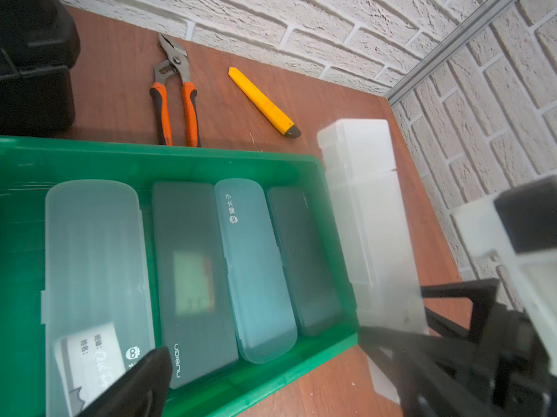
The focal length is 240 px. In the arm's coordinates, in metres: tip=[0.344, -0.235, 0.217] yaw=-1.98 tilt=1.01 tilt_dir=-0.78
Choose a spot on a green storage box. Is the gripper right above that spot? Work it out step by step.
Green storage box: pixel (3, 172)
Spot straight below the gripper: (193, 345)
Offset right in the image ~ -0.176 m
Offset up in the image ~ 0.123 m
Image right, in the arm's axes = (cos(yaw), sin(yaw)) = (cos(-1.98), sin(-1.98)) = (-0.398, -0.917)
Image up, in the arm's axes = (-sin(yaw), cos(yaw)) = (0.917, -0.398)
Move = offset right * image right + offset up * image up = -0.176 * (-0.398, -0.917) + 0.123 * (0.917, -0.398) = (0.183, 0.112) m
Target = tip + move = (0.344, -0.235) + (0.183, 0.112) = (0.527, -0.123) m
Length of the move = sqrt(0.183**2 + 0.112**2) = 0.215 m
Lined up (within 0.02 m)? 0.215 >= 0.02, so no
